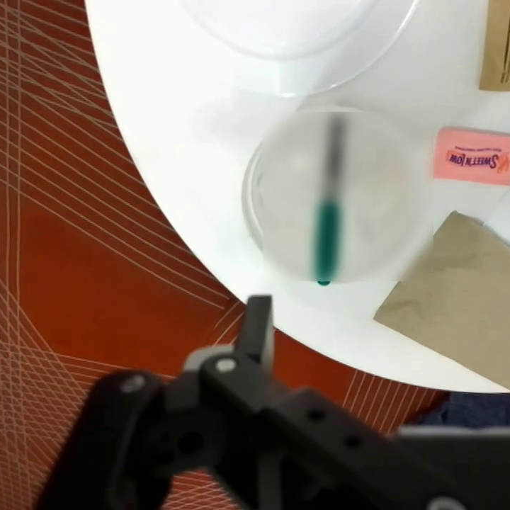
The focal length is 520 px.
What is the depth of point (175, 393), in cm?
11.3
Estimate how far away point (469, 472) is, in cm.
8.5
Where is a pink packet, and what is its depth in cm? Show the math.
Pixel: (477, 154)
Endpoints: (477, 182), (482, 131)
Size in the image = √((482 − 477)² + (182 − 131)²) = 51 px
True size ≈ 3.5 cm
Depth = focal length × true size / size in the image = 520 × 3.5 / 51 = 35.7 cm
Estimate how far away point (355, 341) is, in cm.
42.6
